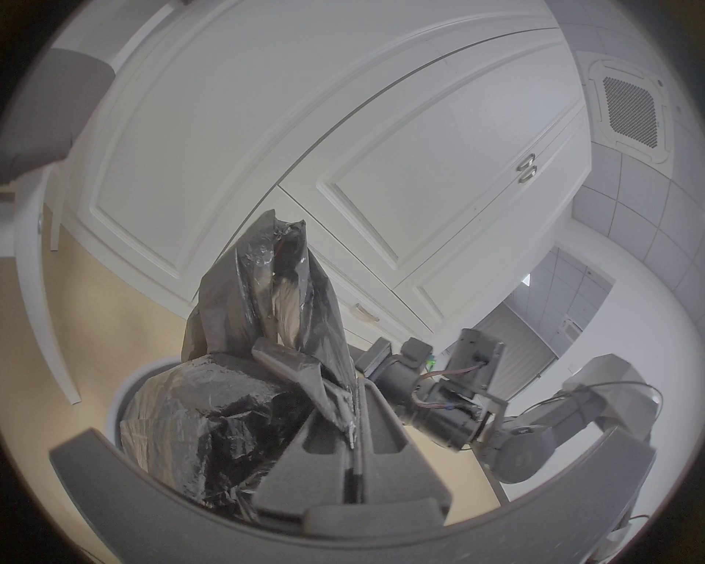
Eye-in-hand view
measured depth of the spot at (397, 343): 71.5 centimetres
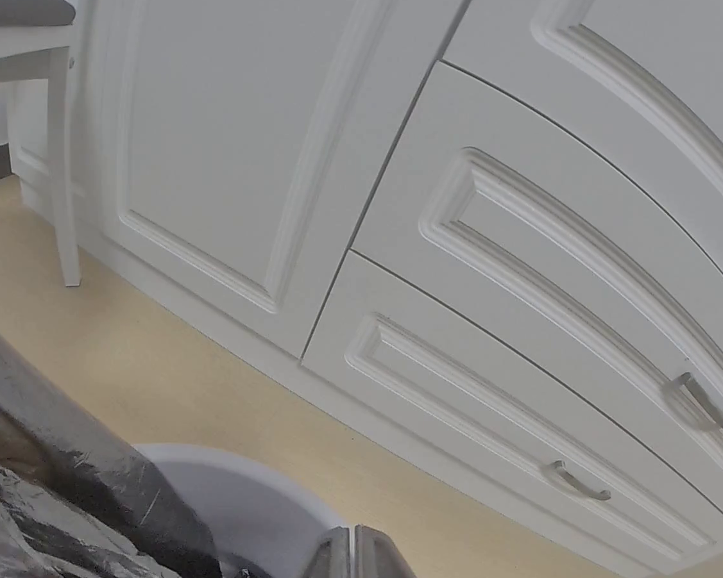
measured depth of the spot at (499, 463): 38.1 centimetres
